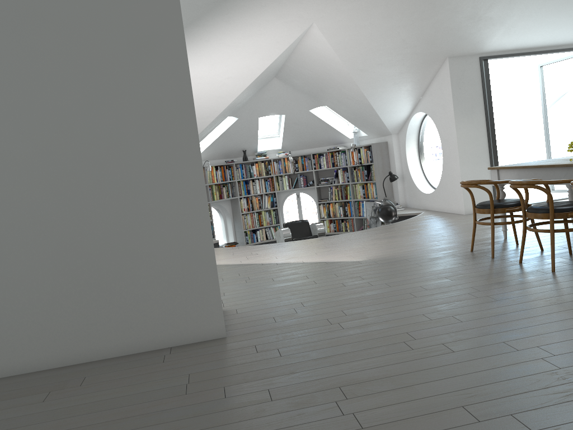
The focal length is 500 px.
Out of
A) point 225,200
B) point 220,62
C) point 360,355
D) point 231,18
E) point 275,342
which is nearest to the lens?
point 360,355

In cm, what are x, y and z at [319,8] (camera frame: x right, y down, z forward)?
(40, -235, 609)

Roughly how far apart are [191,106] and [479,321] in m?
2.25

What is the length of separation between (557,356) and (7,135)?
3.30m

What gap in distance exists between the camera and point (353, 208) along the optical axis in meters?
11.0

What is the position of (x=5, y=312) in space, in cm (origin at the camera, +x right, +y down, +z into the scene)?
(-175, 70, 309)

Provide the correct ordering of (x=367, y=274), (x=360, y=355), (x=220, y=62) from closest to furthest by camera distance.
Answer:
(x=360, y=355)
(x=367, y=274)
(x=220, y=62)

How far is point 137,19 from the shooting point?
10.3ft

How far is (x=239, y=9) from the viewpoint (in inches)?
230

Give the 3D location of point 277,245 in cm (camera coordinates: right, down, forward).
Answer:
(-12, 65, 709)

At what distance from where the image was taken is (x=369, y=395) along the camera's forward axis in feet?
7.38

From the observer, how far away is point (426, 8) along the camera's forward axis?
6454 millimetres

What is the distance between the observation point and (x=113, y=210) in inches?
125

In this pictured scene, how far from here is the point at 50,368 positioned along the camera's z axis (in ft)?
10.3

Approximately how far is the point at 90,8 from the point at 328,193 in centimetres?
896

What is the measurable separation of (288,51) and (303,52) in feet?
1.52

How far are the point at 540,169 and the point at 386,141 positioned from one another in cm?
556

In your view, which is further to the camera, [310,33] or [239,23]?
[310,33]

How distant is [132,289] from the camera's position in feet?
10.5

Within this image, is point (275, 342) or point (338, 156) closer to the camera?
point (275, 342)

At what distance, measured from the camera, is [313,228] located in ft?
31.6

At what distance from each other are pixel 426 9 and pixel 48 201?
5348 mm

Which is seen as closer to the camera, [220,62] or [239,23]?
[239,23]
